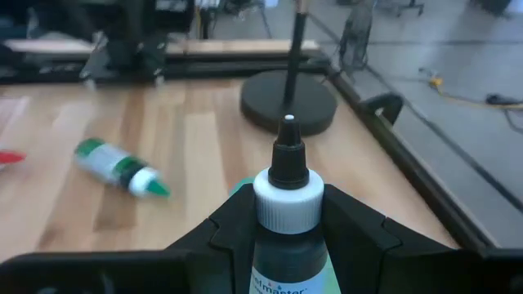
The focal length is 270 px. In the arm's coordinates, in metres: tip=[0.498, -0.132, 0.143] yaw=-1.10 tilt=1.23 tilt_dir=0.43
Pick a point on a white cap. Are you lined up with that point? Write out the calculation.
White cap: at (288, 207)
Spot straight below the gripper: (287, 194)
Gap right in the image: about -0.003 m
Gap up in the image: about -0.015 m
Image right, in the arm's axes = (cos(yaw), sin(yaw)) = (cos(-1.10), sin(-1.10)) = (0.454, -0.891)
Image up, in the arm's axes = (-sin(yaw), cos(yaw)) = (0.891, 0.454)
Move = gap right * image right + gap up * image up = -0.003 * (0.454, -0.891) + (-0.015) * (0.891, 0.454) = (-0.015, -0.004) m
Target = tip + move = (0.498, -0.132) + (-0.015, -0.004) = (0.483, -0.136) m
Distance to move = sqrt((-0.015)^2 + (-0.004)^2) = 0.016 m
Lined up (within 0.02 m)? 0.016 < 0.02, so yes
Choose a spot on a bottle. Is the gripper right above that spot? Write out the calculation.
Bottle: at (120, 170)
Spot straight below the gripper: (287, 194)
Gap right in the image: about -0.142 m
Gap up in the image: about 0.120 m
Image right, in the arm's axes = (cos(yaw), sin(yaw)) = (cos(-1.10), sin(-1.10)) = (0.454, -0.891)
Image up, in the arm's axes = (-sin(yaw), cos(yaw)) = (0.891, 0.454)
Move = gap right * image right + gap up * image up = -0.142 * (0.454, -0.891) + 0.120 * (0.891, 0.454) = (0.042, 0.181) m
Target = tip + move = (0.498, -0.132) + (0.042, 0.181) = (0.540, 0.049) m
Distance to move = sqrt(0.042^2 + 0.181^2) = 0.186 m
Lined up (within 0.02 m)? 0.186 >= 0.02, so no
